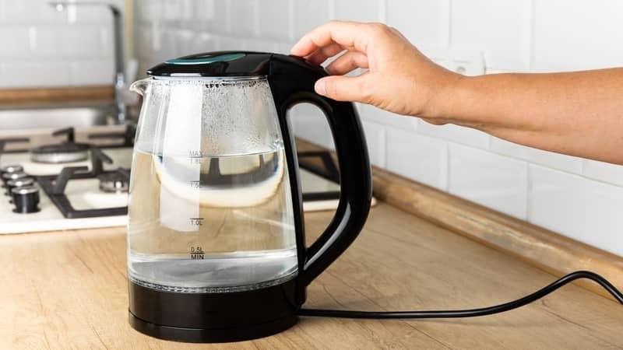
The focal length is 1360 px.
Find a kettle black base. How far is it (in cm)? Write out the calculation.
Location: (213, 313)
Edge pixels: (129, 315), (296, 312)
Size in pixels = sqrt((296 - 129)**2 + (315 - 312)**2) = 167 px
True size ~ 14.3 cm
Depth = focal length * true size / size in pixels = 1360 * 14.3 / 167 = 116.5 cm
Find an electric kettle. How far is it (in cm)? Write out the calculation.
Location: (230, 196)
Edge pixels: (205, 341), (256, 54)
Size in pixels = sqrt((256 - 205)**2 + (341 - 54)**2) = 291 px
True size ~ 25.2 cm
Depth = focal length * true size / size in pixels = 1360 * 25.2 / 291 = 117.8 cm
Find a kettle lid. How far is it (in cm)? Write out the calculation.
Location: (214, 65)
Edge pixels: (147, 71), (269, 61)
Size in pixels = sqrt((269 - 147)**2 + (71 - 61)**2) = 122 px
True size ~ 10.4 cm
Depth = focal length * true size / size in pixels = 1360 * 10.4 / 122 = 115.9 cm
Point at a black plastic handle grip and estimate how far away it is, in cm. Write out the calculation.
Location: (349, 155)
Edge pixels: (302, 59), (341, 252)
Size in pixels = sqrt((341 - 302)**2 + (252 - 59)**2) = 197 px
True size ~ 17.2 cm
Depth = focal length * true size / size in pixels = 1360 * 17.2 / 197 = 118.7 cm
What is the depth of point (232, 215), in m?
1.160
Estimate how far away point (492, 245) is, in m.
1.466
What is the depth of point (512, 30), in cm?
146.6
